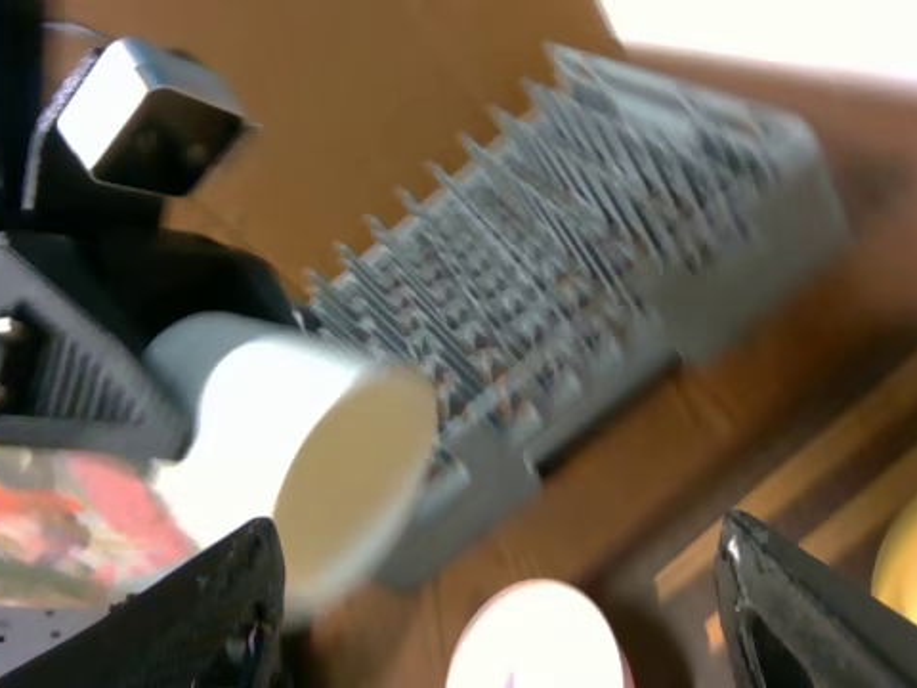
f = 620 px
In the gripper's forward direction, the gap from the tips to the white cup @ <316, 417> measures 6.3 cm.
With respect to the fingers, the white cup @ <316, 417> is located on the left.
